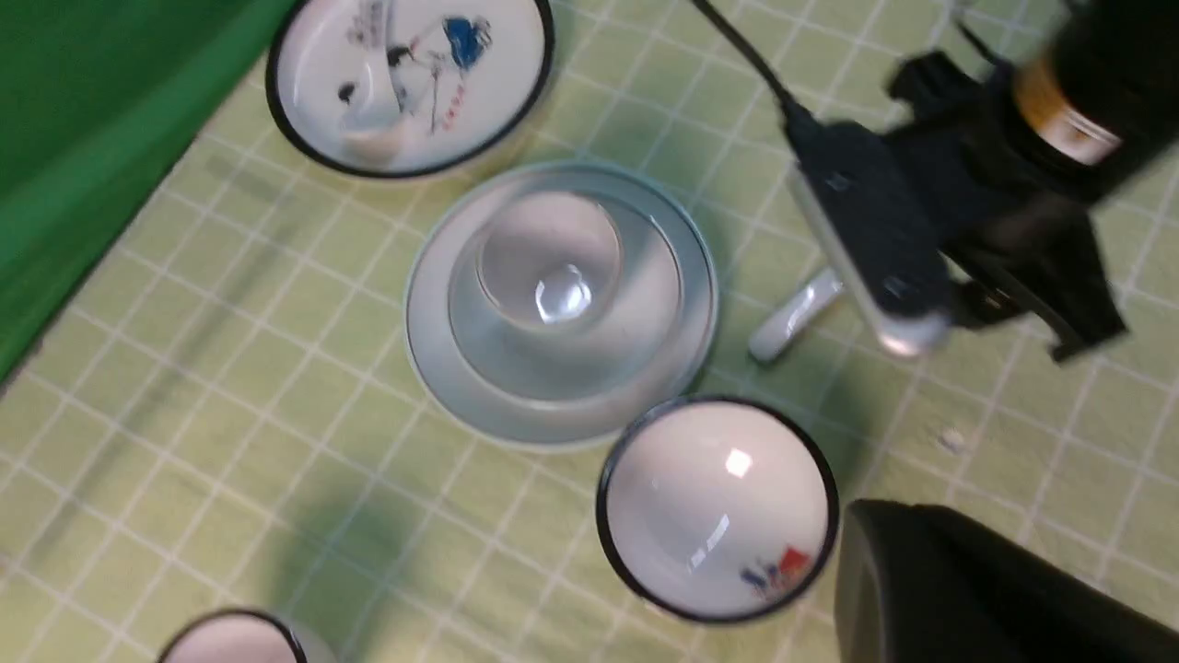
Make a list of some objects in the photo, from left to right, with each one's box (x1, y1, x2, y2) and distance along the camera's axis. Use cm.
1. green cloth: [0, 0, 293, 382]; 49.6 cm
2. white plate: [266, 0, 554, 179]; 53.6 cm
3. white spoon: [339, 0, 413, 157]; 52.7 cm
4. white plate: [405, 163, 718, 450]; 45.7 cm
5. white plate: [449, 197, 683, 408]; 46.7 cm
6. white bowl: [476, 192, 623, 331]; 43.0 cm
7. white bowl: [596, 397, 838, 623]; 42.3 cm

